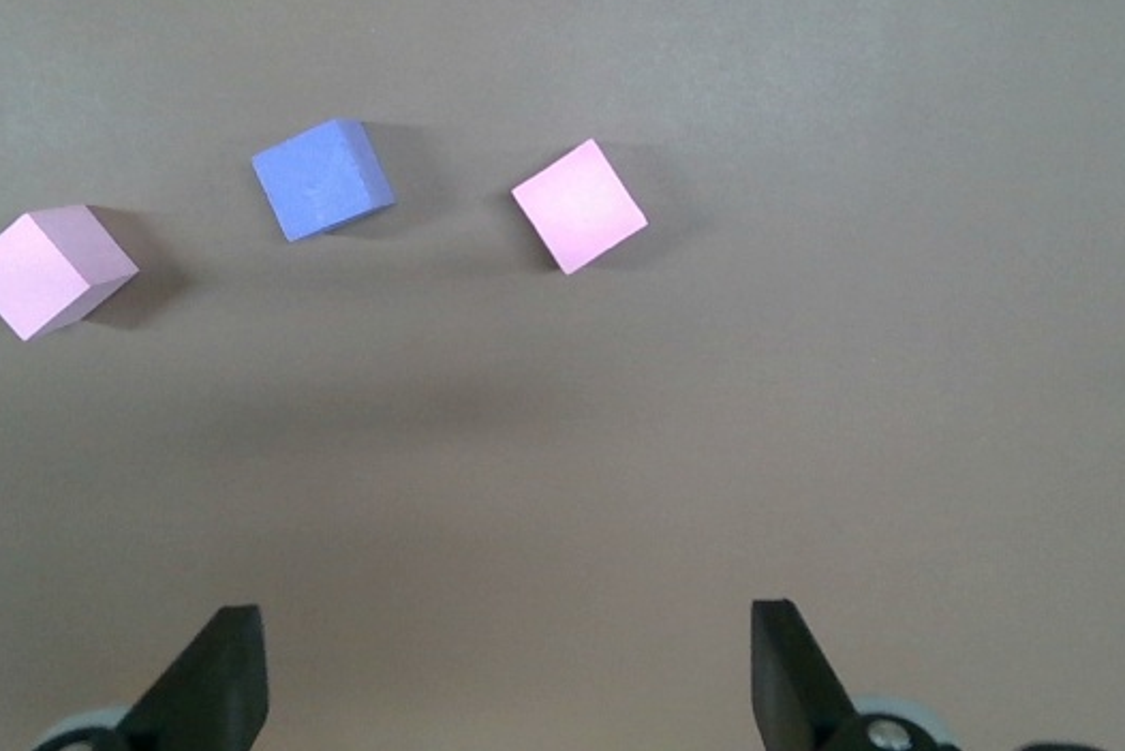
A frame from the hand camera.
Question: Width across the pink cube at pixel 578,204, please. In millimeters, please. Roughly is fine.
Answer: 58

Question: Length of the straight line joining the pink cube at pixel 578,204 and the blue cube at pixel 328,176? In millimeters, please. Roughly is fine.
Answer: 153

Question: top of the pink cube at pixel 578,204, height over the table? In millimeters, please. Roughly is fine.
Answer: 60

